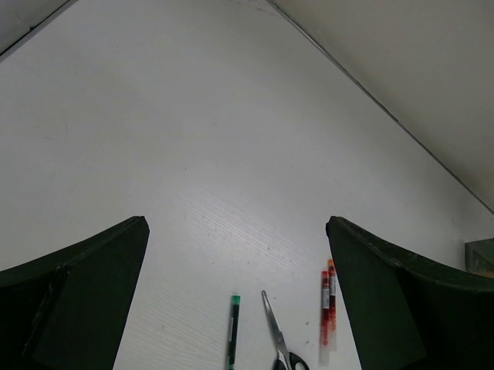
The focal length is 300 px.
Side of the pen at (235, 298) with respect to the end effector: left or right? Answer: left
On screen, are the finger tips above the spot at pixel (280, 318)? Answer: yes
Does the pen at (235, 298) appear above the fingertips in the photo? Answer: no
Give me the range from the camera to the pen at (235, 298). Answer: 41.4 cm
